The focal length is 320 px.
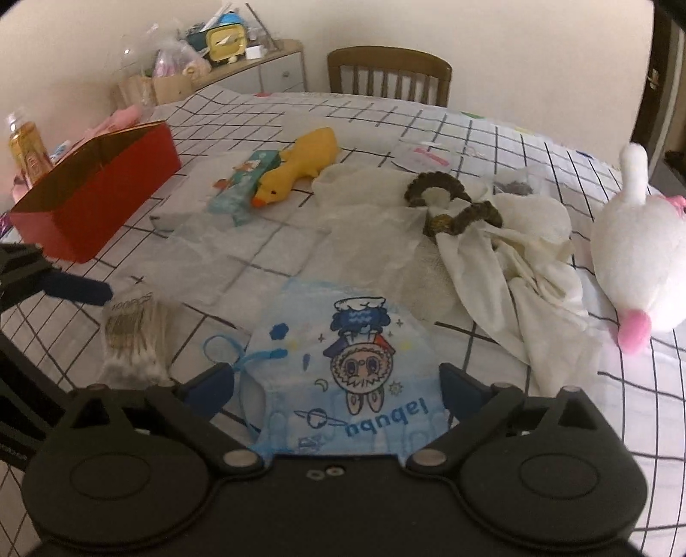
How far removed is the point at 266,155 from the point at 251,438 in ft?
0.84

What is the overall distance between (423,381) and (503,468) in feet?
0.31

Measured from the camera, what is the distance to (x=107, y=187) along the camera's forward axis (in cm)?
24.0

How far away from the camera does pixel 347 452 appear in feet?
0.42

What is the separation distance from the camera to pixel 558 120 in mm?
803

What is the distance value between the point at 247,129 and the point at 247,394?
0.38 m

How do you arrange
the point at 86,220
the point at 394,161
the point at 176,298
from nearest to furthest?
the point at 176,298, the point at 86,220, the point at 394,161

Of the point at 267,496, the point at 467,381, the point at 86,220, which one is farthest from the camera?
the point at 86,220

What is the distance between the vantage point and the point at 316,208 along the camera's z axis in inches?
10.05

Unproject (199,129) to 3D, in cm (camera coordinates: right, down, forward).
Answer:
(-21.7, -26.0, 42.5)

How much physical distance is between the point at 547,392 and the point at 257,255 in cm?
20.6

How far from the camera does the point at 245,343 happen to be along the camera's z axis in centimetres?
17.5

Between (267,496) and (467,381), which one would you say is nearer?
(267,496)

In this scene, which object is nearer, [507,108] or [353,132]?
[353,132]

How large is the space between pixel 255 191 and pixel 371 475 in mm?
247

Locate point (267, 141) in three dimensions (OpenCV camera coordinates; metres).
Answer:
(-0.085, -0.189, 0.360)

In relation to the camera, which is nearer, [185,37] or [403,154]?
[403,154]

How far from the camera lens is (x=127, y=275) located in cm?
21.8

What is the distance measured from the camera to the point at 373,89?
972 millimetres

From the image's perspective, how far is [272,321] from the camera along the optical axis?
17.3 centimetres

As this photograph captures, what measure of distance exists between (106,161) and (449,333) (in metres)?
0.51

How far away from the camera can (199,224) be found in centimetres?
23.0

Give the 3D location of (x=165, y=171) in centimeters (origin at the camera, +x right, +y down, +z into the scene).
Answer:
(-19.9, -14.2, 31.5)
